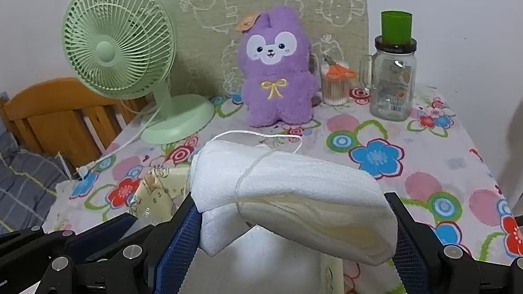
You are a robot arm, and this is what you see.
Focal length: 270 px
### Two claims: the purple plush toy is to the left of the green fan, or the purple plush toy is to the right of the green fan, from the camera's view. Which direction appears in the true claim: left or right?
right

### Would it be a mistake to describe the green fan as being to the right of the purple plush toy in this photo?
yes

